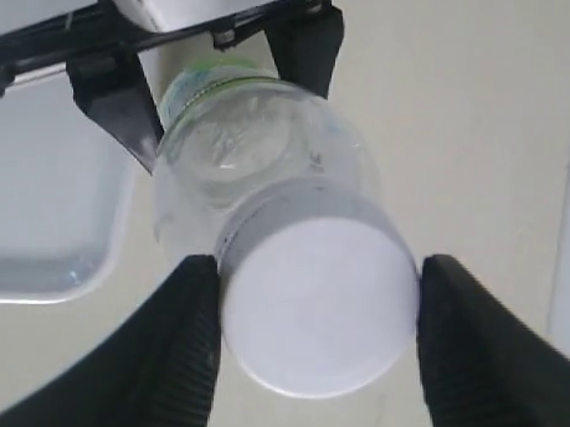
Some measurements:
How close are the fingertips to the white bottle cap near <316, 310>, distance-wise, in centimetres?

I'd put it at 2.5 cm.

